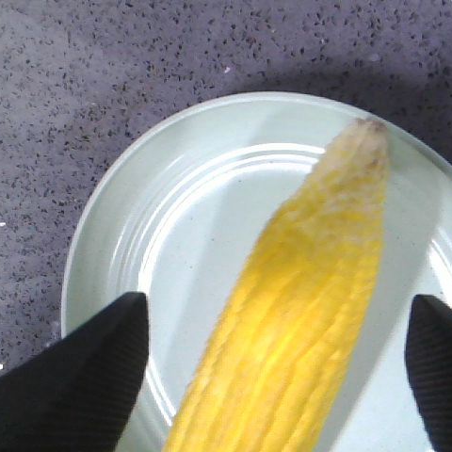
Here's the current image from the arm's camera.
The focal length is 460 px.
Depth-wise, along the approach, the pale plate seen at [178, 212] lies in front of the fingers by 9.1 centimetres.
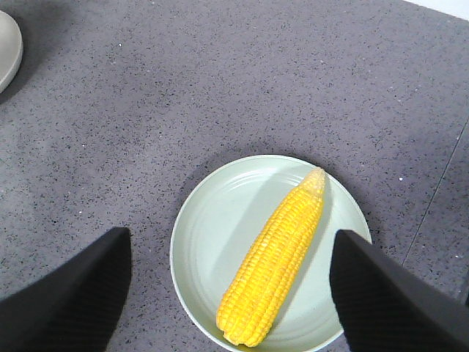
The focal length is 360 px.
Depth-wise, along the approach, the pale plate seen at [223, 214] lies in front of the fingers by 24.7 centimetres.
